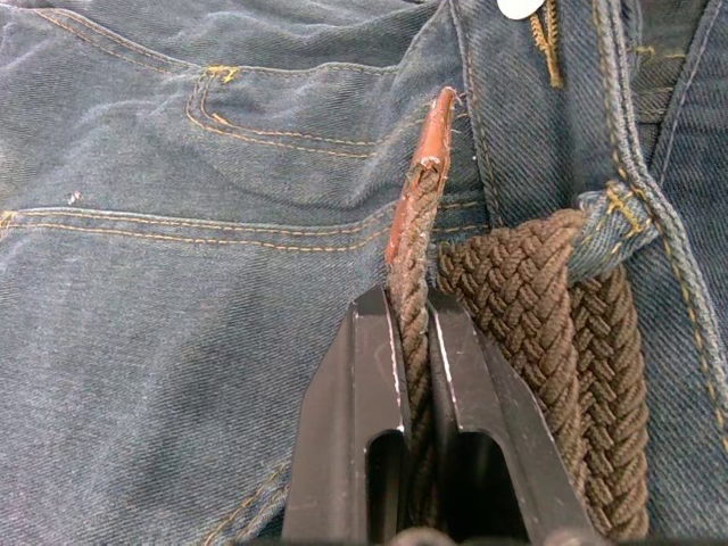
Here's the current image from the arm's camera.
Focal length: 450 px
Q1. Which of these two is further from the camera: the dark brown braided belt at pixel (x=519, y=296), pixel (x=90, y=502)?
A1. The more distant is pixel (x=90, y=502).

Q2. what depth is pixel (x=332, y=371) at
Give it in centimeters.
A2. Its depth is about 6.7 cm.

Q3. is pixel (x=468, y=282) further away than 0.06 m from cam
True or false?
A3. True.

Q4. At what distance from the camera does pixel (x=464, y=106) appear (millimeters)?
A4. Approximately 124 mm.

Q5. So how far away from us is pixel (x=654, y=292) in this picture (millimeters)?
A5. Depth: 90 mm.

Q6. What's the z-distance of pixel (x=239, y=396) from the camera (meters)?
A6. Around 0.121 m.

